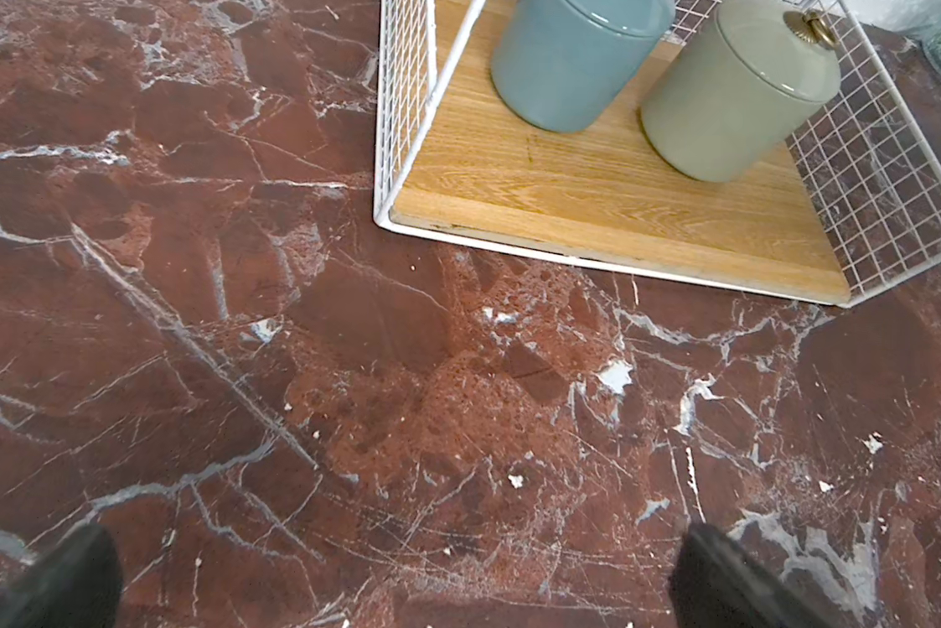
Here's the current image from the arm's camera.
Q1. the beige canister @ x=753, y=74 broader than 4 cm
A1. Yes.

